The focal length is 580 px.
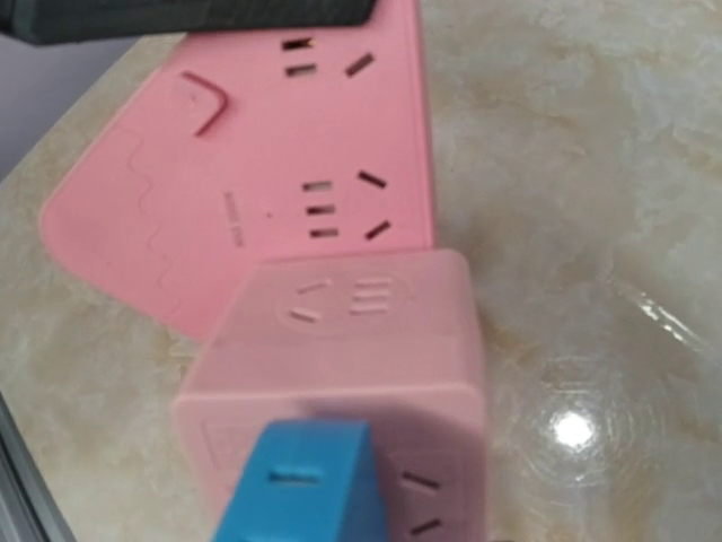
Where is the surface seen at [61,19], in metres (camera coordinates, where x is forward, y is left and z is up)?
(0.111, 0.064, 0.055)

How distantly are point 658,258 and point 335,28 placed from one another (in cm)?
20.3

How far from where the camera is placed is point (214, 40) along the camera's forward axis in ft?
0.424

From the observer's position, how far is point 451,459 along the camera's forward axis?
97 millimetres

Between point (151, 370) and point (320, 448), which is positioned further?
point (151, 370)

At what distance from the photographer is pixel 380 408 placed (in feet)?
0.308

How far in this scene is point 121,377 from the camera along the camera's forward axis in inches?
13.06

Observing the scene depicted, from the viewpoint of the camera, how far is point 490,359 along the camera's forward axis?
0.861ft

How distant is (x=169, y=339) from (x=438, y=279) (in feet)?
0.807

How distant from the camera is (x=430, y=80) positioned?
359mm

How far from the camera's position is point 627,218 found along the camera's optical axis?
270 mm

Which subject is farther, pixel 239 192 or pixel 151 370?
pixel 151 370

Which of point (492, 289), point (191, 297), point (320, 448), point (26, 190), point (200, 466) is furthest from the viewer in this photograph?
point (26, 190)

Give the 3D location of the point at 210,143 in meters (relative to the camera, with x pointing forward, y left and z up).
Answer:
(0.139, 0.036, 0.032)

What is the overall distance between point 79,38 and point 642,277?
0.246m

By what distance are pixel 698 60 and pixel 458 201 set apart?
17.0 centimetres

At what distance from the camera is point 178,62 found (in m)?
0.132

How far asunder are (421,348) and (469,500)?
3.1cm

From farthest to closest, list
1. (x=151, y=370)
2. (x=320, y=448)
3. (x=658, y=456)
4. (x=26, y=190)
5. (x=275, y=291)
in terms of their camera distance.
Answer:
(x=26, y=190)
(x=151, y=370)
(x=658, y=456)
(x=275, y=291)
(x=320, y=448)

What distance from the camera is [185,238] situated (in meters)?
0.151

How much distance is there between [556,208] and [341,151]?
0.184 meters

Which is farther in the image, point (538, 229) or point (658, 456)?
point (538, 229)

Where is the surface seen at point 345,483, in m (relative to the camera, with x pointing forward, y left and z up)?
(0.073, 0.001, -0.028)
